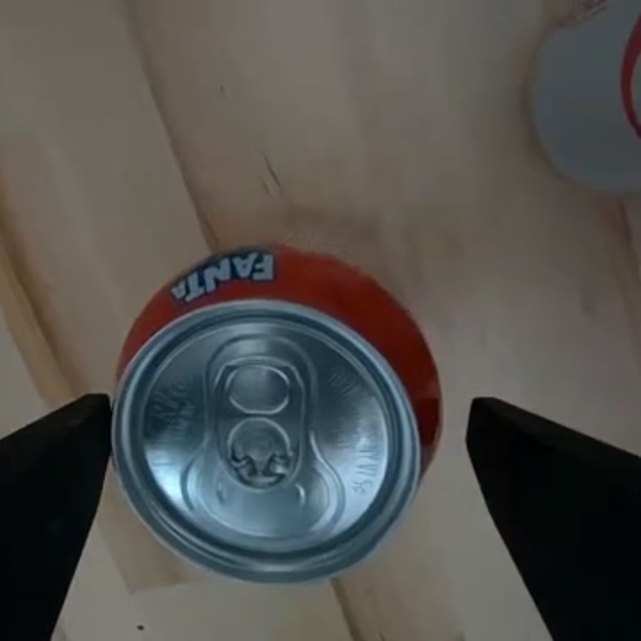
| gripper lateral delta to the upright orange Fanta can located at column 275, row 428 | left: 0.5 centimetres |
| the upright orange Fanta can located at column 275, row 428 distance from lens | 9.7 centimetres |
